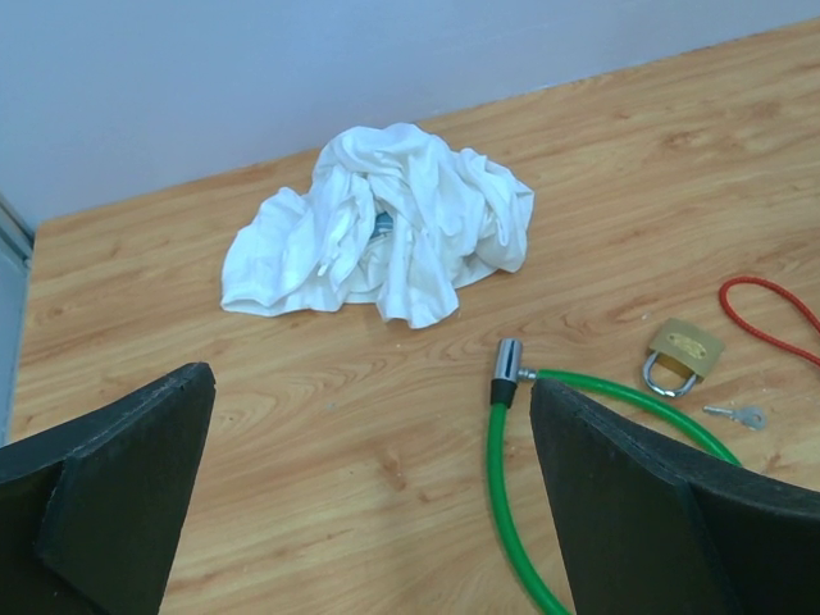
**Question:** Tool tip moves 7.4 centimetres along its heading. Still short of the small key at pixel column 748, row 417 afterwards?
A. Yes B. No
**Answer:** A

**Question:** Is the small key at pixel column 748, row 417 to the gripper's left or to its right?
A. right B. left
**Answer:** A

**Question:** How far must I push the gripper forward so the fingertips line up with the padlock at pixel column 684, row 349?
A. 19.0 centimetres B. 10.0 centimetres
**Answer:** A

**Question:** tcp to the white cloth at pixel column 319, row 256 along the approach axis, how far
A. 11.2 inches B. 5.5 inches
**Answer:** A

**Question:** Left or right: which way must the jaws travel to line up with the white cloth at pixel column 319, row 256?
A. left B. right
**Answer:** A

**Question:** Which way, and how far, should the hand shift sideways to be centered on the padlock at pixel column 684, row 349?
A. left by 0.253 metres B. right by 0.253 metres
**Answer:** B

